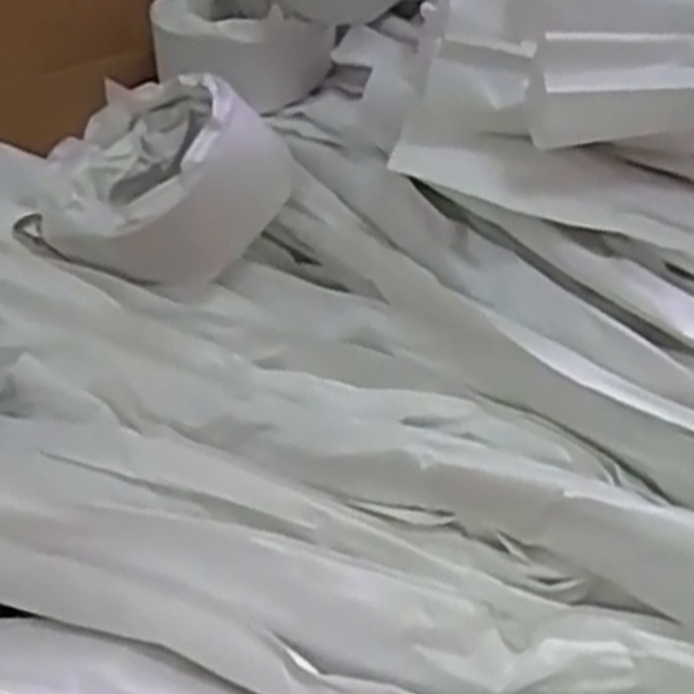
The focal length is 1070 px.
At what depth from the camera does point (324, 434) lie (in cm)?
42.7

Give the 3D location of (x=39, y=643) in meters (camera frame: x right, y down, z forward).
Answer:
(-0.114, 0.109, 0.416)

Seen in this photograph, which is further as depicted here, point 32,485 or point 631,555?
point 32,485

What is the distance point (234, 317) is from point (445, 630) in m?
0.166

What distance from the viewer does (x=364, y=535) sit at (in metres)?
0.416

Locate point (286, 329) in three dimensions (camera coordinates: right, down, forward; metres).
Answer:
(-0.026, -0.008, 0.474)

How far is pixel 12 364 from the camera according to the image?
1.596ft

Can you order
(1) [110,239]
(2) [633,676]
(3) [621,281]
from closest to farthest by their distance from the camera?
(2) [633,676], (3) [621,281], (1) [110,239]

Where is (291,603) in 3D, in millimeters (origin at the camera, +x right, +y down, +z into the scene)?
(-20, 93, 404)

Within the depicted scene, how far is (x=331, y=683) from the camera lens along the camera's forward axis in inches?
15.41

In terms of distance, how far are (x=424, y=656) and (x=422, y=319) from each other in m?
0.136

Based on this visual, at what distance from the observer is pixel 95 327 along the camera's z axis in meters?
0.471

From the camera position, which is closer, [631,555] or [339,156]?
[631,555]

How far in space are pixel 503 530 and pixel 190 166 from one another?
0.639 ft

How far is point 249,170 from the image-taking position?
0.463m

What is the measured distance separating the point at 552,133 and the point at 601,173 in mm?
55

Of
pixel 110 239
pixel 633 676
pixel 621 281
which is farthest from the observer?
pixel 110 239

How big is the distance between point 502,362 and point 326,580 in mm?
112

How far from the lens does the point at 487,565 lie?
1.353 ft

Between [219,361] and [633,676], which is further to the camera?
[219,361]

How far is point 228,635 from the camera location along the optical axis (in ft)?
1.329

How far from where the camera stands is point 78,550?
1.381 feet

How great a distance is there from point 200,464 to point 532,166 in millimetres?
179
